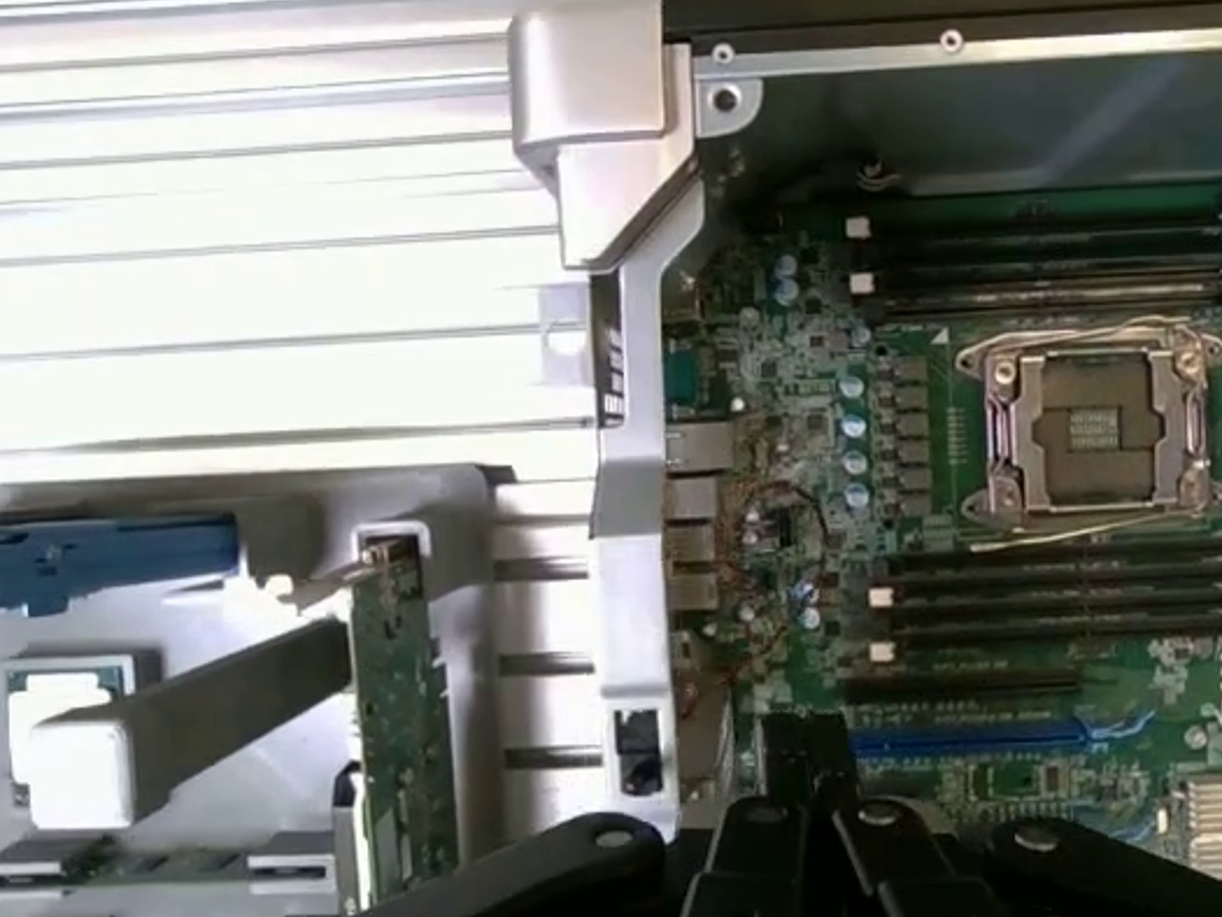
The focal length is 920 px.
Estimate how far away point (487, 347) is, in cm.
37.3
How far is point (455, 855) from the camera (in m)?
0.36
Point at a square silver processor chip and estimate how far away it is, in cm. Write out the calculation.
Location: (1095, 431)
Opposite edges: (986, 431), (1206, 413)
Size in the image = sqrt((1206 - 986)^2 + (431 - 413)^2) = 221 px
Physical size: about 8.3 cm
Depth = focal length * physical size / size in the image = 920 * 8.3 / 221 = 34.6 cm
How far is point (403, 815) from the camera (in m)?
0.32
